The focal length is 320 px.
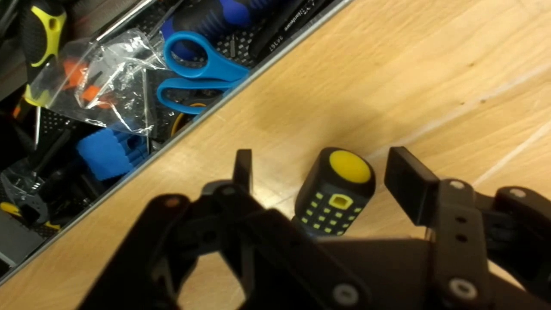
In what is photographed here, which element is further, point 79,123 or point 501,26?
point 79,123

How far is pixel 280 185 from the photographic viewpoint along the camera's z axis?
7.65 inches

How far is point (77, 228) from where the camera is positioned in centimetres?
25.0

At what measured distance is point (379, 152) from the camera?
0.173m

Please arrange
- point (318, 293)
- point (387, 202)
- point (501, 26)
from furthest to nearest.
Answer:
point (387, 202), point (501, 26), point (318, 293)

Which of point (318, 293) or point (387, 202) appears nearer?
point (318, 293)

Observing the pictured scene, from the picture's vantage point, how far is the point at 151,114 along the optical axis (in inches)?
12.02

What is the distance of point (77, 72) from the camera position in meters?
0.289

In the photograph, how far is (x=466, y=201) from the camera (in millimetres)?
103

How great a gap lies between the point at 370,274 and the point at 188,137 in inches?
5.60

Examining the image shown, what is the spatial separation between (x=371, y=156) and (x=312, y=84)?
0.051m

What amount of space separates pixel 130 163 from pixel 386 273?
30.3cm

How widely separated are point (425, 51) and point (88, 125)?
0.308 metres

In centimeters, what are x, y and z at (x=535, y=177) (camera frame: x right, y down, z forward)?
(13.3, 1.1, 16.3)

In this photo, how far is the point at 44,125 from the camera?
1.063ft

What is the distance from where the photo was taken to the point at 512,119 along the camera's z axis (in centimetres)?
15.3

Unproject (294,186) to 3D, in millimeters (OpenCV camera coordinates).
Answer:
(11, 19, 193)

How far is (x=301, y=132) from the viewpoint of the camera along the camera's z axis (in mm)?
177

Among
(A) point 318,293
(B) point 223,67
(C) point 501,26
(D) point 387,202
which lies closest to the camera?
(A) point 318,293

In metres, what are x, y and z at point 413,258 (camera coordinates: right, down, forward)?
(0.036, 0.027, 0.084)

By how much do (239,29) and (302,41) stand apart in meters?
0.125

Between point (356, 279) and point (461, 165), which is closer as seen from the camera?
point (356, 279)
